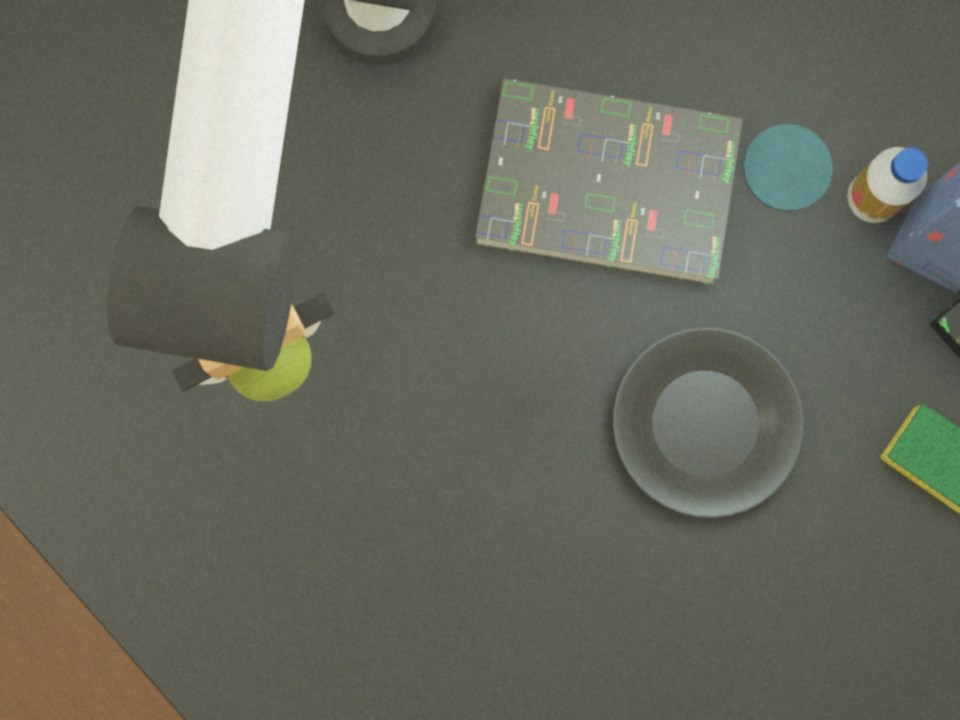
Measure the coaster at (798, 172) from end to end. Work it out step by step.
Physical span ≈ 8.7 cm
Endpoints: (748, 147), (827, 187)
Span in the image = √((827 − 748)² + (187 − 147)²) = 89 px
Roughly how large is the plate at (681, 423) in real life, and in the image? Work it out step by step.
Physical span ≈ 18.0 cm
Endpoints: (613, 423), (802, 423)
Span in the image = 802 − 613 = 189 px
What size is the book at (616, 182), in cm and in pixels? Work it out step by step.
Physical span ≈ 23.6 cm
Endpoints: (489, 161), (729, 202)
Span in the image = √((729 − 489)² + (202 − 161)²) = 243 px
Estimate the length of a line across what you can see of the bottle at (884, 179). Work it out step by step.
Physical span ≈ 5.0 cm
Endpoints: (869, 164), (907, 202)
Span in the image = √((907 − 869)² + (202 − 164)²) = 54 px
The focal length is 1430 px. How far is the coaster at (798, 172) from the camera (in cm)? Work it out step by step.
Distance from the camera = focal length × physical span / span in the image = 1430 × 8.7 / 89 = 139.8 cm
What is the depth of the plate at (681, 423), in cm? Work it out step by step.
Distance from the camera = focal length × physical span / span in the image = 1430 × 18.0 / 189 = 136.2 cm
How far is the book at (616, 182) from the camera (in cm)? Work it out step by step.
Distance from the camera = focal length × physical span / span in the image = 1430 × 23.6 / 243 = 138.9 cm
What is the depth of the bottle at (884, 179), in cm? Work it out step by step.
Distance from the camera = focal length × physical span / span in the image = 1430 × 5.0 / 54 = 132.4 cm
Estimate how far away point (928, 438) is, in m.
1.351
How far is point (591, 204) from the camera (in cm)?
137.6
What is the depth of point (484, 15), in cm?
143.5
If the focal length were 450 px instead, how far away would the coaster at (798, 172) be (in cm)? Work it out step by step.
Distance from the camera = focal length × physical span / span in the image = 450 × 8.7 / 89 = 44.0 cm
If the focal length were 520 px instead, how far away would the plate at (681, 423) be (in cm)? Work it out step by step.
Distance from the camera = focal length × physical span / span in the image = 520 × 18.0 / 189 = 49.5 cm
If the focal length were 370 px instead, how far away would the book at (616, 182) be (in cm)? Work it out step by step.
Distance from the camera = focal length × physical span / span in the image = 370 × 23.6 / 243 = 35.9 cm
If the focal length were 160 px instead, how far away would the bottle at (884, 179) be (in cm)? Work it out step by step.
Distance from the camera = focal length × physical span / span in the image = 160 × 5.0 / 54 = 14.8 cm
